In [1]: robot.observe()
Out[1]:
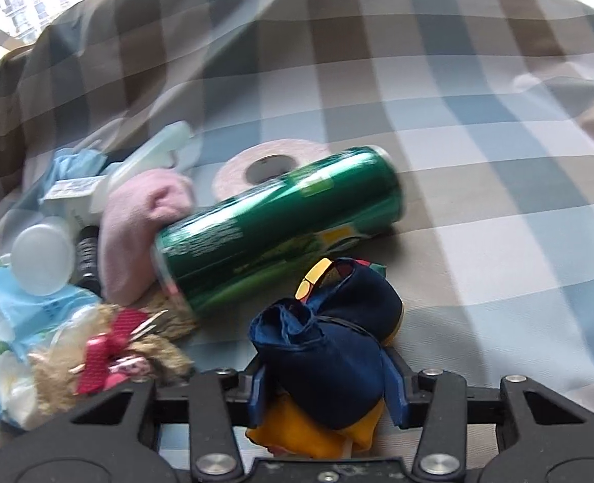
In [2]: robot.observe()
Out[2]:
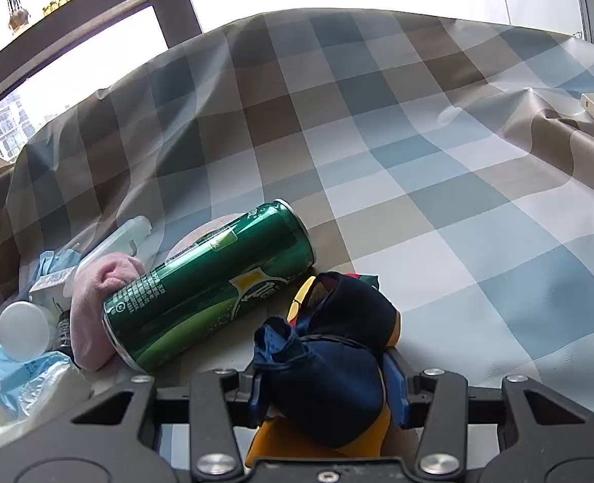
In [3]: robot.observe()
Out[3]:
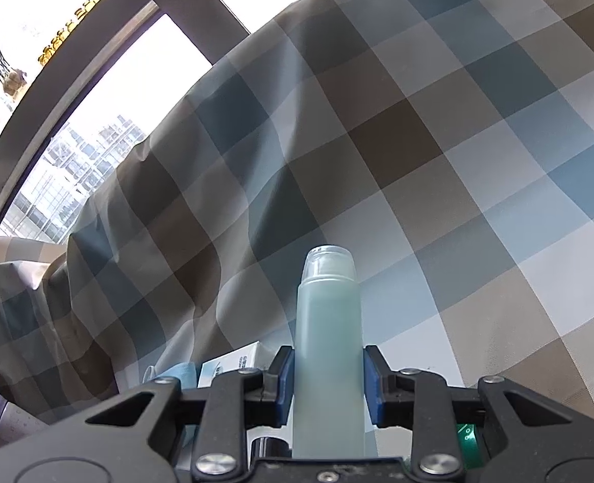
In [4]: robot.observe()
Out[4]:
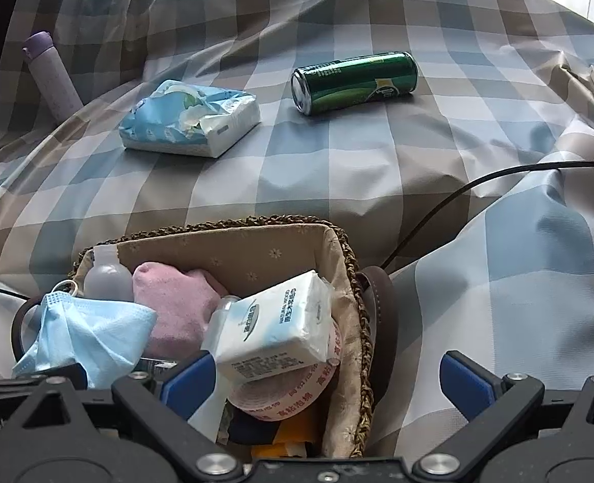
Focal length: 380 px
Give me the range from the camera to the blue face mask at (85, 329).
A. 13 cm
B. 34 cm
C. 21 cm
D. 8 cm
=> C.
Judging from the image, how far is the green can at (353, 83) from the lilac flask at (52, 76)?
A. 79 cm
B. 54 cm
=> B.
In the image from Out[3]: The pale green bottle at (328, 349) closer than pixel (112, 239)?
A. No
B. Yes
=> B.
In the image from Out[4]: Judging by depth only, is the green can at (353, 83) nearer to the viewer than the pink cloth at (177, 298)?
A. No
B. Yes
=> A.
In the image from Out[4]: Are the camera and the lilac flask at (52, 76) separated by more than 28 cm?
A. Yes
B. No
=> A.
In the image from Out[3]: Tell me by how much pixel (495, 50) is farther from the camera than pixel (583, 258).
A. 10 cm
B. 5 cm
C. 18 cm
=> A.
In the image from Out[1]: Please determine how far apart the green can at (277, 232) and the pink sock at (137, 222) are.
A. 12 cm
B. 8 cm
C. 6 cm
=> B.
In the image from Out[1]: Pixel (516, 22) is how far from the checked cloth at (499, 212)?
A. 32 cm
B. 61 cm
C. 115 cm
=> A.
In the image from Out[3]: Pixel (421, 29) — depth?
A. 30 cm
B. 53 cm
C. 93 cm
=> A.
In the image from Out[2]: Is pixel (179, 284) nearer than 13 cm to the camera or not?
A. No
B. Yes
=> A.
